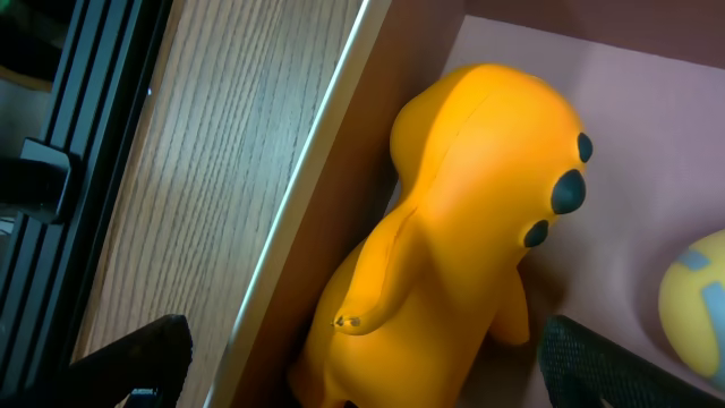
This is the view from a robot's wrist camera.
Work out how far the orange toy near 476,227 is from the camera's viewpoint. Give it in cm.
~10.6 centimeters
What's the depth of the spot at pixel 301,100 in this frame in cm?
~20.6 centimeters
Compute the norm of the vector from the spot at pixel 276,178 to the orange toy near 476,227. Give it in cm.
~13.0 centimeters
